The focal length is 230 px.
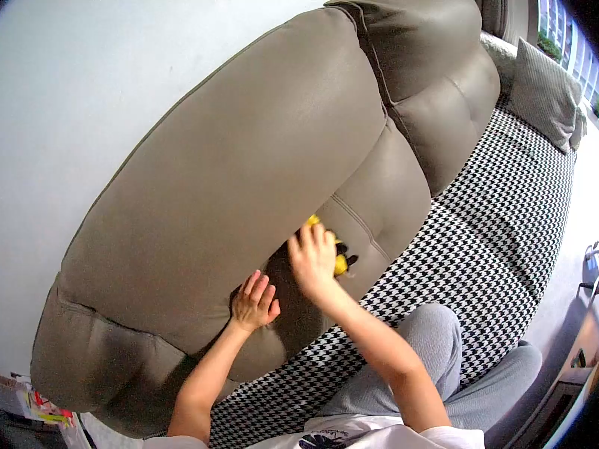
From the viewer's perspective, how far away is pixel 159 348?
46.4cm

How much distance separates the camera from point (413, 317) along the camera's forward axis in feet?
1.346

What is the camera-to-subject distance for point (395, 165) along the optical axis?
48.2cm

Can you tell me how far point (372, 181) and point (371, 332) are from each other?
0.958 feet

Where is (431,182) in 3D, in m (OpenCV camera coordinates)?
(0.386, -0.119, 0.585)

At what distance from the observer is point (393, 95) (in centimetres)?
47.6

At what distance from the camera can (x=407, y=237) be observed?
1.788ft

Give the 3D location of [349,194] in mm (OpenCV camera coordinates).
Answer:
(99, -59, 444)

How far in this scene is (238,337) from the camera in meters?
0.442

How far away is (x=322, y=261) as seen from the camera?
0.391m

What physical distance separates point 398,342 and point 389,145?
1.330 feet

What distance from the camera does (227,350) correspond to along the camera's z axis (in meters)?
0.423

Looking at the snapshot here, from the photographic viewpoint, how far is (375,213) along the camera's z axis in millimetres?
470

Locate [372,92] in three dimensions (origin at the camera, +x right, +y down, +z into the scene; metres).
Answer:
(0.143, -0.247, 0.368)
